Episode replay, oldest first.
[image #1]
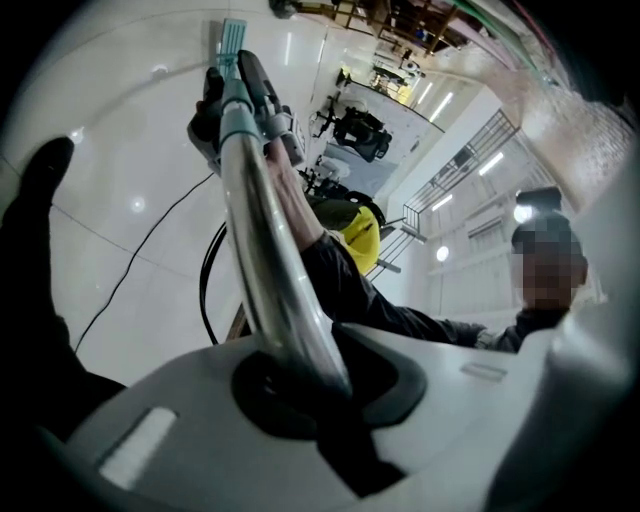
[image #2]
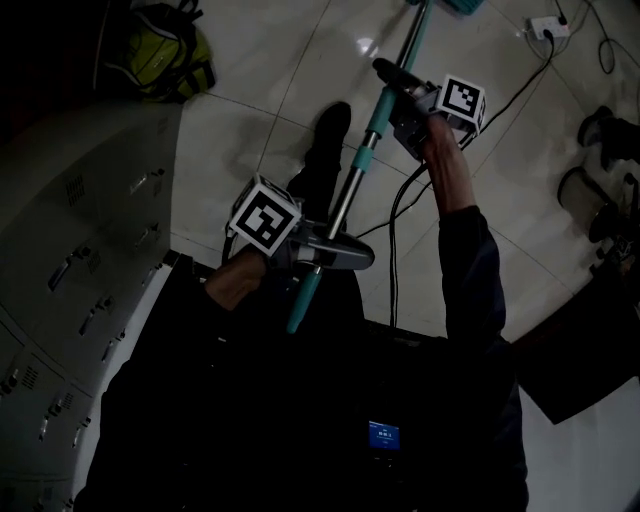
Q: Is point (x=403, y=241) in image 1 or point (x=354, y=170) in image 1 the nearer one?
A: point (x=354, y=170) in image 1
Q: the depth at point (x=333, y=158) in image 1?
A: 3.12m
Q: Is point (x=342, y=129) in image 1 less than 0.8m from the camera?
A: no
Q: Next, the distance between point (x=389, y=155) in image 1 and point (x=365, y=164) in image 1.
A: 0.58m
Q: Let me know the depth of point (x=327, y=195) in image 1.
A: 2.74m
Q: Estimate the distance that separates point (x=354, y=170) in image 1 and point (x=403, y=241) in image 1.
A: 2.65m
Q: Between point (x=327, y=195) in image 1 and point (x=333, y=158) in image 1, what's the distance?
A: 1.17m
